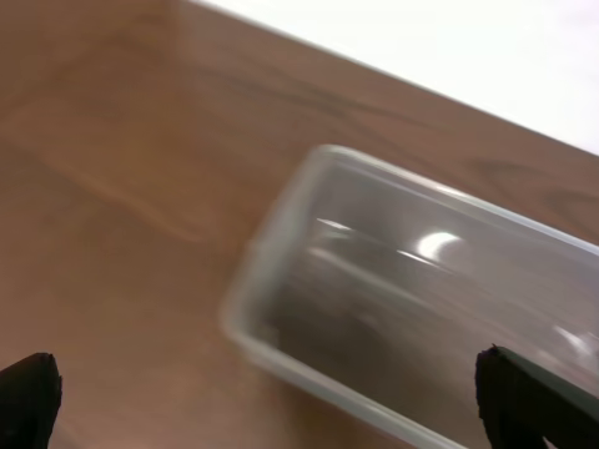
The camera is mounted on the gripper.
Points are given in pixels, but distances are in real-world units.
The distance from the point at (x=250, y=408) to the point at (x=414, y=225) is 21.5cm.
The extra depth of the point at (x=525, y=195) over the point at (x=414, y=225) is 9.3cm.
Between the point at (x=23, y=197) and the point at (x=250, y=408), the one that comes first in depth is the point at (x=250, y=408).
distance from the point at (x=525, y=195) to the point at (x=458, y=107) is roughly 14.5cm
The point at (x=458, y=107) sits 53.9cm from the camera.
Seen from the camera, of the point at (x=592, y=293) and the point at (x=513, y=171) the further one is the point at (x=513, y=171).
